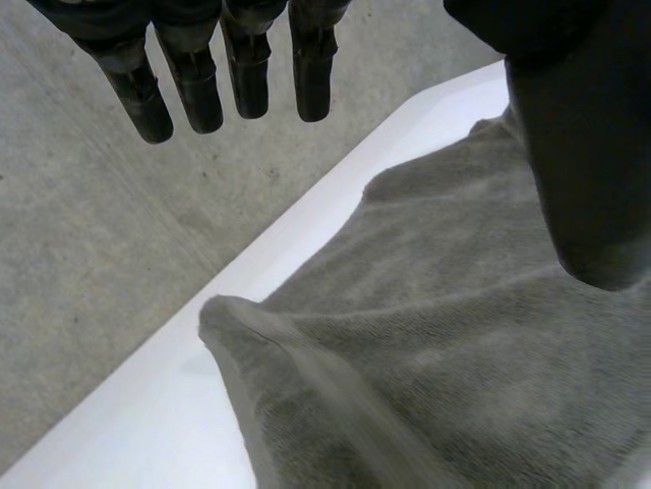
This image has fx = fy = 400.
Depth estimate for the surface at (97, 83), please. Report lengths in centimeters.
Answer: 61.5 cm
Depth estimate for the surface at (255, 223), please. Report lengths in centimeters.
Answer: 76.9 cm
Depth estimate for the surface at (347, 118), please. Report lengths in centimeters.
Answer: 88.1 cm
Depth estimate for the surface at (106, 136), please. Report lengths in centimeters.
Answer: 62.5 cm
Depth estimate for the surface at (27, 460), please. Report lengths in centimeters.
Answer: 54.9 cm
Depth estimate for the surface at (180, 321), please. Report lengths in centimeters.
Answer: 64.8 cm
